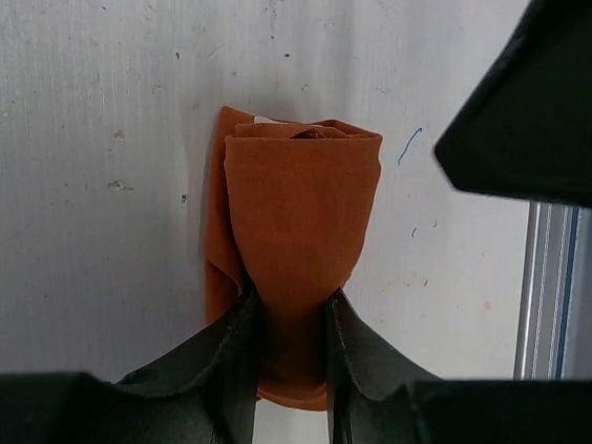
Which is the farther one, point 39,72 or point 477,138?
point 39,72

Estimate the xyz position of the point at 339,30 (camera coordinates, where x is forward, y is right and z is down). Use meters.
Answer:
(0.164, 0.018, -0.077)

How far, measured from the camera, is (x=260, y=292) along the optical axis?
0.127 m

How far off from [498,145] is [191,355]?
74mm

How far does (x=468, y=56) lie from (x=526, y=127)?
171mm

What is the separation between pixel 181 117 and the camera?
0.132 m

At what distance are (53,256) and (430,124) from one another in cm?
17.3

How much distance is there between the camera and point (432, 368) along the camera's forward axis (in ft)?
0.757

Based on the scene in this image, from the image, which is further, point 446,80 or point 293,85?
point 446,80

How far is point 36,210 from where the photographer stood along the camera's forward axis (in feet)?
0.368

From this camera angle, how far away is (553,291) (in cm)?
30.5

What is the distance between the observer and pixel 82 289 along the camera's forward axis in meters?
0.121

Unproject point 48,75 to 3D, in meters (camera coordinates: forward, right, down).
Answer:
(0.110, -0.065, -0.039)

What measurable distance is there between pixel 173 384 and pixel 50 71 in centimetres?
9.1

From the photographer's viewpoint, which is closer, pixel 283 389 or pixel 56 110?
pixel 56 110

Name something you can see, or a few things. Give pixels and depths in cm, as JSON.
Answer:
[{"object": "rust-orange underwear", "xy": [302, 210], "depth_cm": 11.6}]

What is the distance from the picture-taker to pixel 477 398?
3.2cm

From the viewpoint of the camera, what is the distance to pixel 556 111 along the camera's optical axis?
0.219 ft
